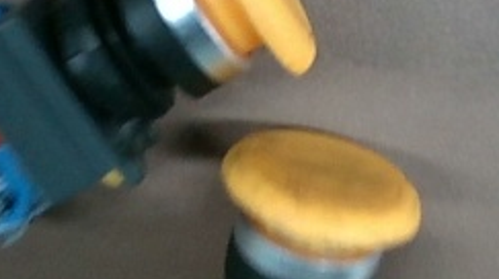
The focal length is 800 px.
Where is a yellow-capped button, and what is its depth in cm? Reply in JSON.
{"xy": [327, 197], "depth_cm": 14.5}
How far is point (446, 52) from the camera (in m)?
0.17
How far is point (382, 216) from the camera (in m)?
0.14
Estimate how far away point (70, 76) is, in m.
0.14
